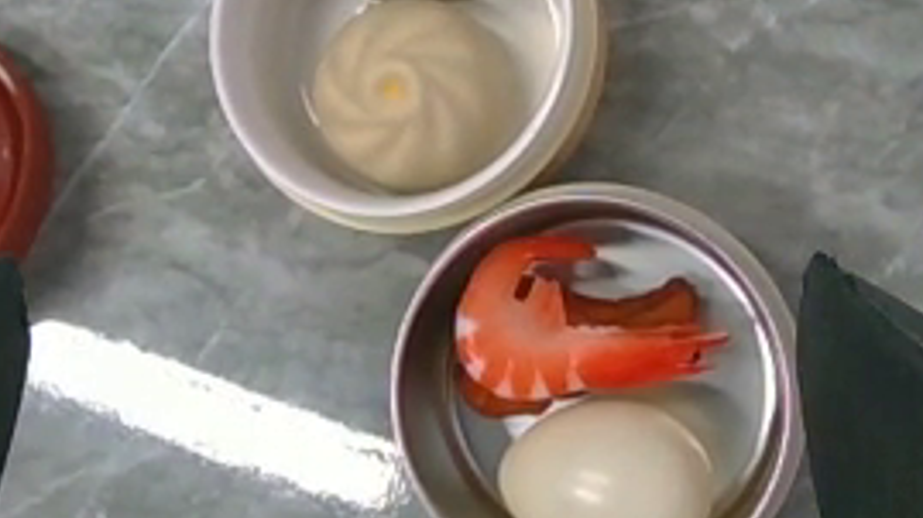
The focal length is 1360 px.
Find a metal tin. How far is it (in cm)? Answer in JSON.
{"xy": [770, 392], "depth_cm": 39.3}
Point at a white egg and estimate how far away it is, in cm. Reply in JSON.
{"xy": [605, 488], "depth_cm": 37.1}
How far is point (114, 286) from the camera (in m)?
0.464
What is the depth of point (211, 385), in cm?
45.2
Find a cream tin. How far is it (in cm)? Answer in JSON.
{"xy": [248, 46], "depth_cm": 41.4}
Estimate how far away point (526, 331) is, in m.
0.379
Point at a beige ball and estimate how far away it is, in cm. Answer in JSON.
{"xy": [399, 87], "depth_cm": 39.4}
